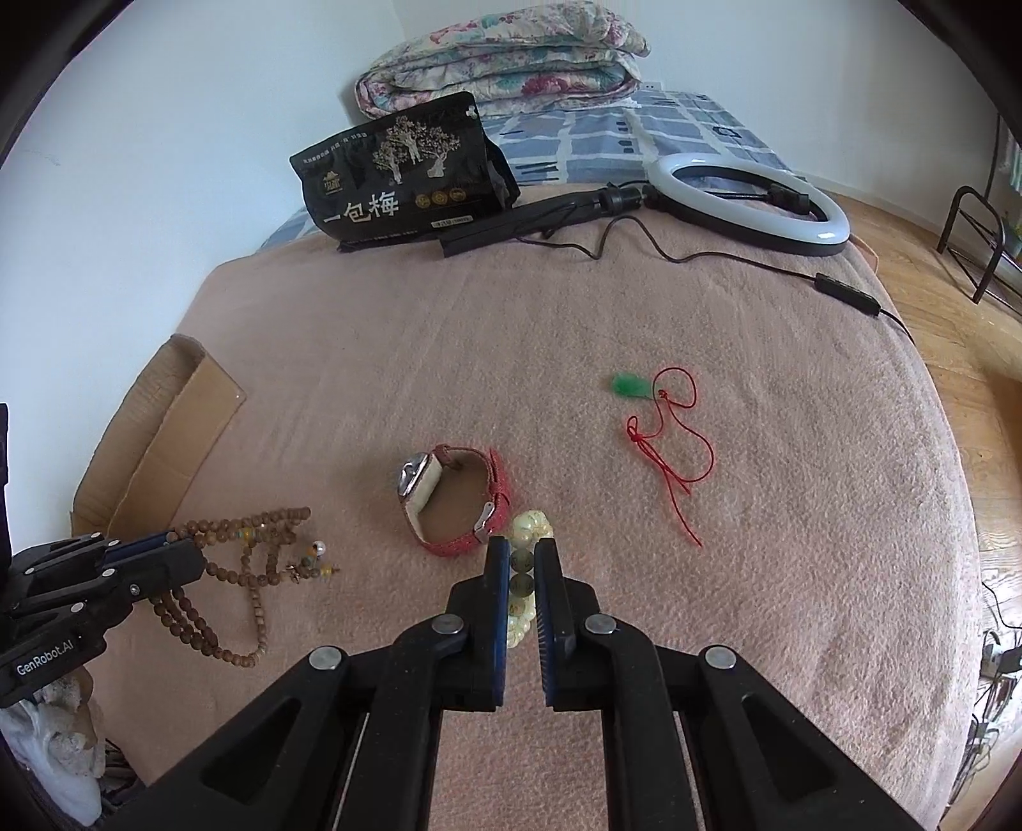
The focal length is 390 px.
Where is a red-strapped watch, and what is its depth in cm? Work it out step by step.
Pixel: (448, 486)
Edges: (439, 445), (473, 548)
Span in pixels = √((473 − 439)² + (548 − 445)²) = 108 px
Actual span ≈ 5.9 cm
Depth = focal length × actual span / span in pixels = 390 × 5.9 / 108 = 21.3 cm
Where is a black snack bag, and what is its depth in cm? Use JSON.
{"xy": [420, 171], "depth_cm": 31.7}
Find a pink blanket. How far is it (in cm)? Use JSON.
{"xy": [835, 569], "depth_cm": 14.8}
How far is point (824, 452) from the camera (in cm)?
18.1
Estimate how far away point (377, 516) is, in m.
0.22
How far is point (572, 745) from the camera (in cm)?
14.0
